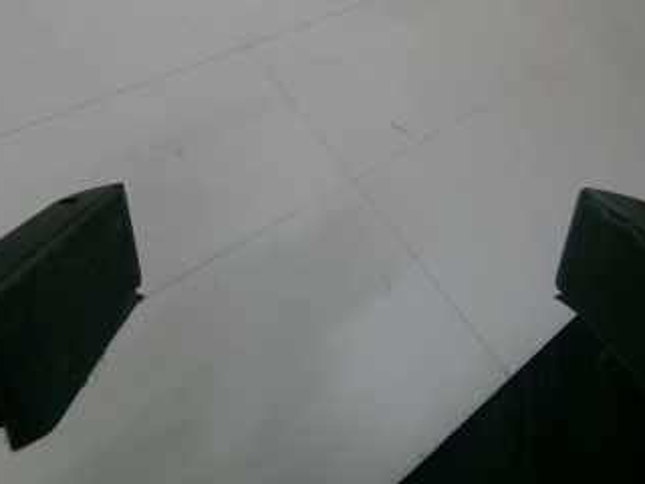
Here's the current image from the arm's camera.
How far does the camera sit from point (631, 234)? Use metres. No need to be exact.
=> Somewhere near 0.07 m.
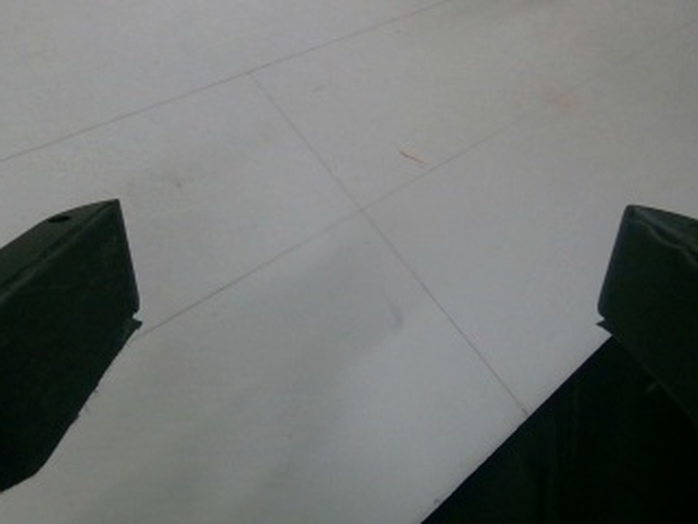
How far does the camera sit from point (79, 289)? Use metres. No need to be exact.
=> Somewhere near 0.07 m.
